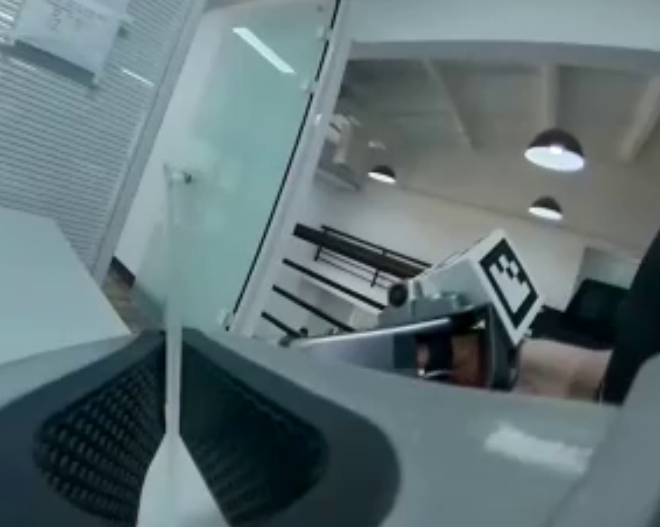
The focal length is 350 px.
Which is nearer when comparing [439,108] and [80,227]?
[80,227]

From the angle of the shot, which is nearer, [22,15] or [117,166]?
[22,15]

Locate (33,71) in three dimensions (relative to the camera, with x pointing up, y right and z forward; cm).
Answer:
(54.0, -83.4, 66.6)

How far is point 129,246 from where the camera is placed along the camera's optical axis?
2392 millimetres

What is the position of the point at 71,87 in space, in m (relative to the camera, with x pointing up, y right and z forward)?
(0.526, -0.771, 0.784)

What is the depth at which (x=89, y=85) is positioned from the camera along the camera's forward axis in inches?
32.72

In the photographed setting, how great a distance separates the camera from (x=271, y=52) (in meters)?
1.852

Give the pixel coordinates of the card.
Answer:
(171, 444)

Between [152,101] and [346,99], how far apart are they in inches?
169.30

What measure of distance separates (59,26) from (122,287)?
2.110 metres

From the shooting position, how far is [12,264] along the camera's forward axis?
0.504 m

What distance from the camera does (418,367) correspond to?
0.777ft

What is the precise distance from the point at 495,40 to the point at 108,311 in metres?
1.951

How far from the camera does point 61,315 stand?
47.6cm

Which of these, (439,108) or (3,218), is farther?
(439,108)

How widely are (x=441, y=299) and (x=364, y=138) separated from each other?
520.0cm

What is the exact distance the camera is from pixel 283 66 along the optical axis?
1842 mm

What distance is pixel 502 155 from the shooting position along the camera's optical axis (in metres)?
5.216
